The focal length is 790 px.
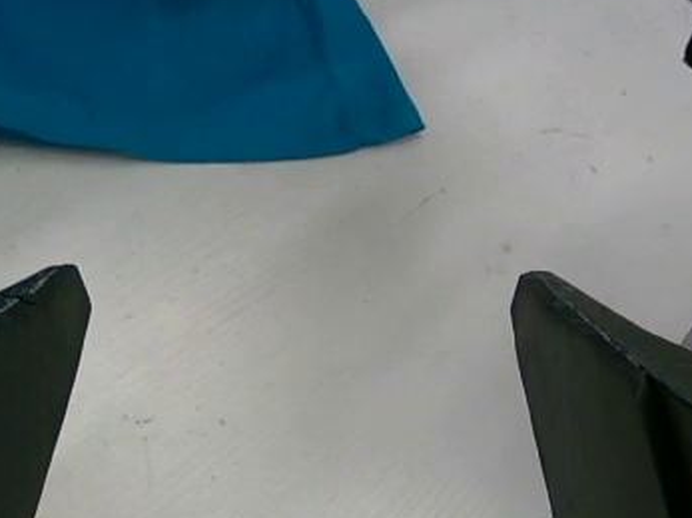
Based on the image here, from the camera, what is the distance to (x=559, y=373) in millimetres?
124

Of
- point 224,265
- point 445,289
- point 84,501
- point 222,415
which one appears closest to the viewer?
point 84,501

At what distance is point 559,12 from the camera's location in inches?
22.28

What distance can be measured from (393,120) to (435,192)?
4.9cm

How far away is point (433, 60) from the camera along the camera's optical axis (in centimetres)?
49.6

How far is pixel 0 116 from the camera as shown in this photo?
35.0 cm

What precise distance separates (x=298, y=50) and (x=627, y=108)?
24.2 centimetres

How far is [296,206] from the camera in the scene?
1.344 ft

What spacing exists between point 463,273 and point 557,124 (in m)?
0.145

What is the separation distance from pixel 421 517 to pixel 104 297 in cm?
17.3

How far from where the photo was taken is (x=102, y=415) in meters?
0.330

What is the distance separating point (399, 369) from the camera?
38.9 cm

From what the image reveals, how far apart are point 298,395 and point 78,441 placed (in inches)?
3.85

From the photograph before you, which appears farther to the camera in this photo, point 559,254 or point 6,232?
point 559,254

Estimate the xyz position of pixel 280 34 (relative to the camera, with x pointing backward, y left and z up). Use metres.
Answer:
(-0.450, 0.039, 0.132)

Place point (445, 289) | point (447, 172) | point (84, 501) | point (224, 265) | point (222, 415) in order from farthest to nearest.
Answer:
1. point (447, 172)
2. point (445, 289)
3. point (224, 265)
4. point (222, 415)
5. point (84, 501)

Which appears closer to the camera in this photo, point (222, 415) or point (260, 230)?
point (222, 415)

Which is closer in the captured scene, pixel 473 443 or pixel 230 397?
pixel 230 397

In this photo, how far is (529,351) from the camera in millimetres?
141

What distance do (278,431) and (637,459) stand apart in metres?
0.273

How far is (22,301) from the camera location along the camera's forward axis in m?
0.124

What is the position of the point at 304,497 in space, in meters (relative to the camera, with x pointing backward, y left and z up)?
(-0.345, 0.018, -0.102)

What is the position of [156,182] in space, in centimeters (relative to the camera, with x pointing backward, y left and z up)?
(-38.7, 9.5, 3.8)
